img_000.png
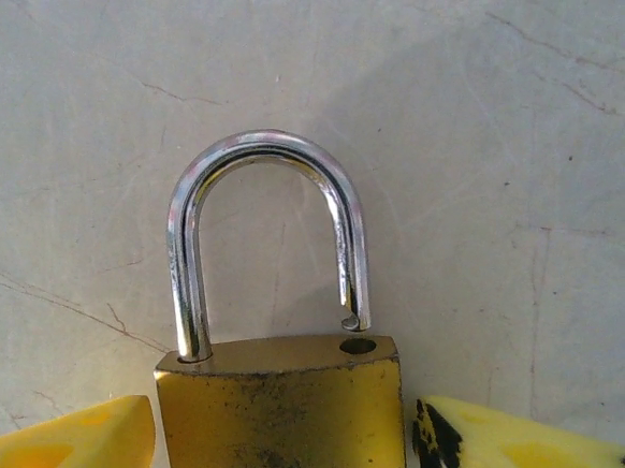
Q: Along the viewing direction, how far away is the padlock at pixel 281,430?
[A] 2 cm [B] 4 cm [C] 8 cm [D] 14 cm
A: [C]
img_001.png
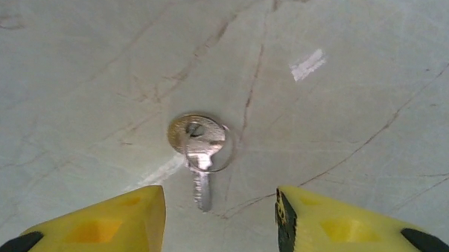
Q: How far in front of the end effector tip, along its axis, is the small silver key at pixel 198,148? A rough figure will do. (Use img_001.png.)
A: 2 cm
